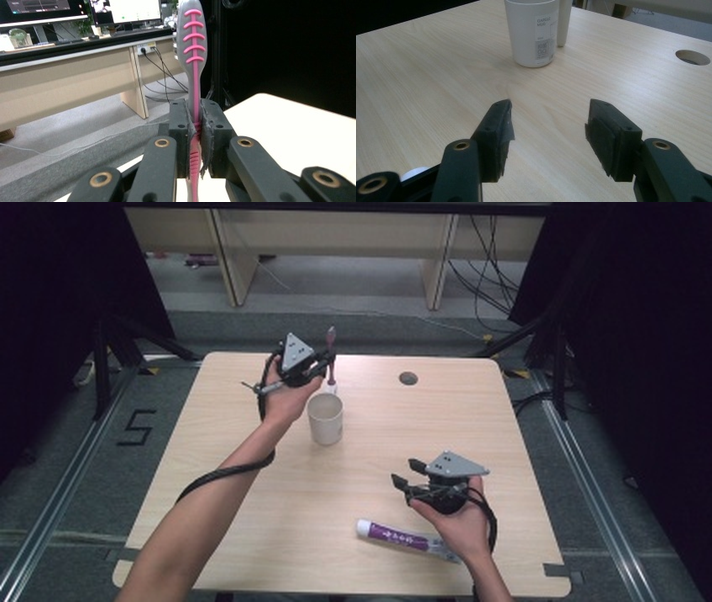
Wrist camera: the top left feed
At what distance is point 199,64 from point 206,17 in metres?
1.25

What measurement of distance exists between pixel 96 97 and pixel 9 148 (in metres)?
0.89

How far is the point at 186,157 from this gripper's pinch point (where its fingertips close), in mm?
37

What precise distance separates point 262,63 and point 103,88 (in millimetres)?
1141

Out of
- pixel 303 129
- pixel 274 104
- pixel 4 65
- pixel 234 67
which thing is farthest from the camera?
pixel 234 67

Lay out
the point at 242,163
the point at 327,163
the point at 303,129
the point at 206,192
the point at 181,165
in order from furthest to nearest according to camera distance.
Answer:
the point at 303,129 → the point at 327,163 → the point at 206,192 → the point at 181,165 → the point at 242,163

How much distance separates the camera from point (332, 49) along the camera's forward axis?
0.83m

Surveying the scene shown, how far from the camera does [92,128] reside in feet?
5.52

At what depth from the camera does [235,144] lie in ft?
0.23

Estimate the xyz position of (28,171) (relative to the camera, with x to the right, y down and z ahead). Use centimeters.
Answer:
(-105.3, 49.1, 127.0)

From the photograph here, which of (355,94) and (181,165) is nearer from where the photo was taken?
(181,165)

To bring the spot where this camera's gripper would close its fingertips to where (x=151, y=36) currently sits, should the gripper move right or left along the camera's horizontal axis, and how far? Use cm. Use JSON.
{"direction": "left", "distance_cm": 15.2}

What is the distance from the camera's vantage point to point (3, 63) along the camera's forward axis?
2.271ft

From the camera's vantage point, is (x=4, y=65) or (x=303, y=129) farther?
(x=4, y=65)

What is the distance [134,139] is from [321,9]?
4.611 feet

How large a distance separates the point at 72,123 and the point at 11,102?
0.71 meters

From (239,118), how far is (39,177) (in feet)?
4.62

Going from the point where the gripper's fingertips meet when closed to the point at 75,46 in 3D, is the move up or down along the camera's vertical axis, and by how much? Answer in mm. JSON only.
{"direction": "up", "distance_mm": 247}

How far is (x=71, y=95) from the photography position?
1.29 m

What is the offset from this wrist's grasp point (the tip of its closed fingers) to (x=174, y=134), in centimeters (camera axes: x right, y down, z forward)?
(-1.1, 0.7, -3.5)

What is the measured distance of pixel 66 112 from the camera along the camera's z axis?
2013mm

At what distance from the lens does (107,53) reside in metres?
1.33

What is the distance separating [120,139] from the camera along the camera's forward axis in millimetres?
1500

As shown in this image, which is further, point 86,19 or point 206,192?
point 86,19

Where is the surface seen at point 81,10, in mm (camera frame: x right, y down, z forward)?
(-794, -742, 1480)

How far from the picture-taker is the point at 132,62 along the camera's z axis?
144.9 cm

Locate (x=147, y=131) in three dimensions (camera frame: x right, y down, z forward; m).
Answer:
(-0.264, 0.254, 1.573)
